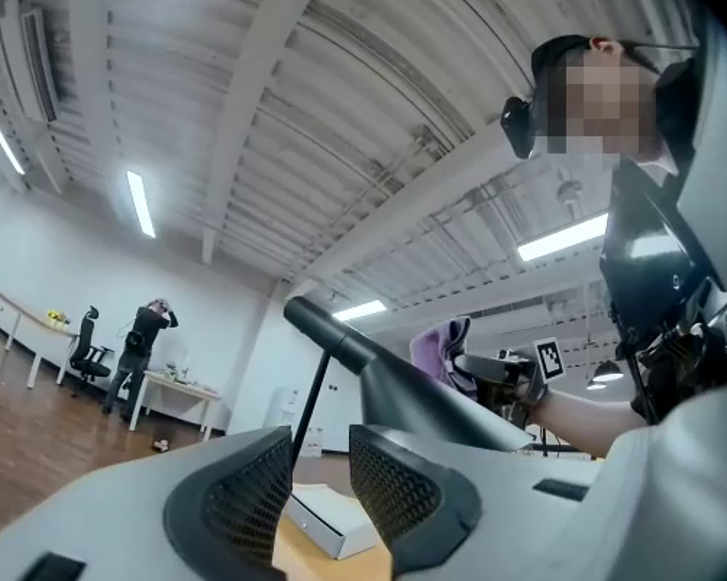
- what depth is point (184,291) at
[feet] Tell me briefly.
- It's 8.9 feet away.
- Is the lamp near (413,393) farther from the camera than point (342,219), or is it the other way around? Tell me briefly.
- It's point (342,219).
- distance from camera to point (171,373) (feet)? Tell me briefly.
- The depth is 6.4 feet.
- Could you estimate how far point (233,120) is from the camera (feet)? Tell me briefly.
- That's 4.3 feet.
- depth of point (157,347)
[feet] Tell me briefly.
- 7.3 feet.
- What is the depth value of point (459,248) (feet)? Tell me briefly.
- The camera is 8.3 feet from point (459,248).
